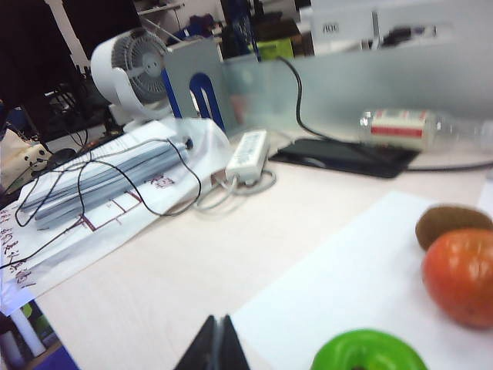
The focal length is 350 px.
Along the direction of approach, how far does the resting kiwi lie ahead of the tips, in millimeters? Answer in JSON. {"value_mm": 215}
how far do I still have to push forward to be even with the white paper sheet located at <360, 281>
Use millimeters. Answer in JSON. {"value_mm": 201}
How far to the side of the end effector does the resting kiwi lie, in millimeters? Answer in JSON. Positive means right. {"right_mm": 188}
which way to nudge the arm for the white paper sheet located at <360, 281>, left or right
Answer in JSON. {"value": "right"}
